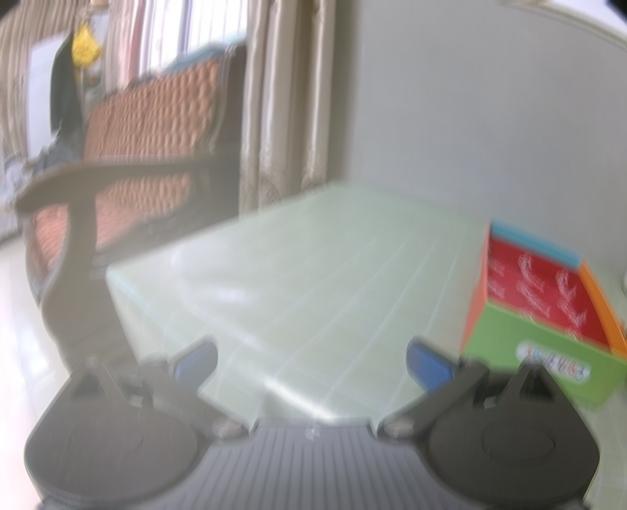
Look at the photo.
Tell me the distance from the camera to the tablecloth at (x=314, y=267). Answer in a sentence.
The camera is 12.5 inches from the tablecloth at (x=314, y=267).
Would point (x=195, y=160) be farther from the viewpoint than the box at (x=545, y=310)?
yes
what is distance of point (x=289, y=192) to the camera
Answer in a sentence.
It's 26.9 inches away.
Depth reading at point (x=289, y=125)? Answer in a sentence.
Its depth is about 24.2 inches.
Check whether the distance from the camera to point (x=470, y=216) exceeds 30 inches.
no
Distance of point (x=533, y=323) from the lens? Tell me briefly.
Depth: 6.4 inches.
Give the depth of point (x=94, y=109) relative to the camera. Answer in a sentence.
It's about 48.7 inches away.
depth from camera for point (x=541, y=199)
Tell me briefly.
Close to 17.8 inches.
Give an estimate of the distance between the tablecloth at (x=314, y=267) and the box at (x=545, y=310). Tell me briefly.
Looks like 11.4 inches.
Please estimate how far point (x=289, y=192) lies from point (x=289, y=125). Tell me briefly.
Roughly 6.4 inches in a straight line.
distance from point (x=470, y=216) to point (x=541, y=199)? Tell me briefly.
6.7 inches
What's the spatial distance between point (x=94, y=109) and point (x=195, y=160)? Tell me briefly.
About 58.5 inches.
